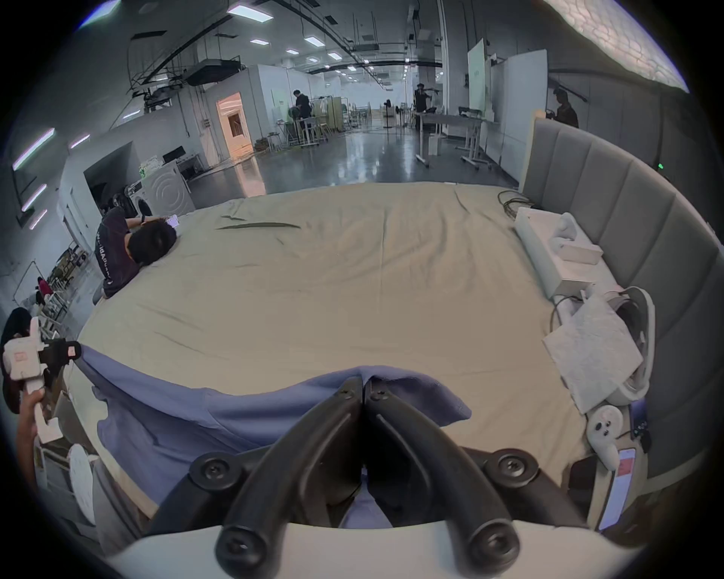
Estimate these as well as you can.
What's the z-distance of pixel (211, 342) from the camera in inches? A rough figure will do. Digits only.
14
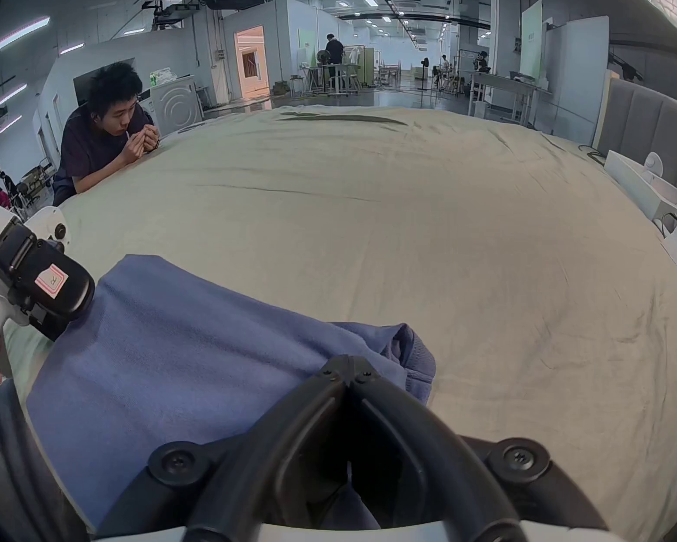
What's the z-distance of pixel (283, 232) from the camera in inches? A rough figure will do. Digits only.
9
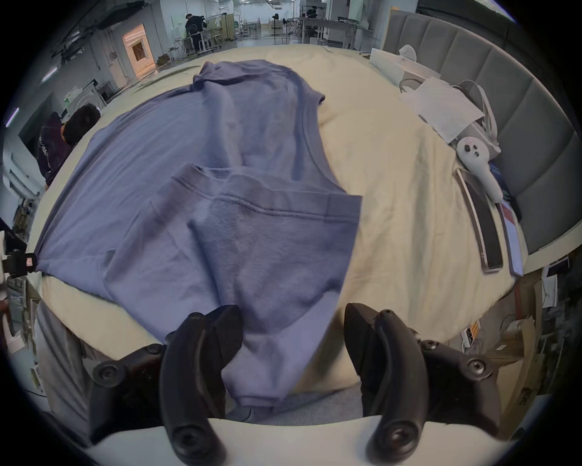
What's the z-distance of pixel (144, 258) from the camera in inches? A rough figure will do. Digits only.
5
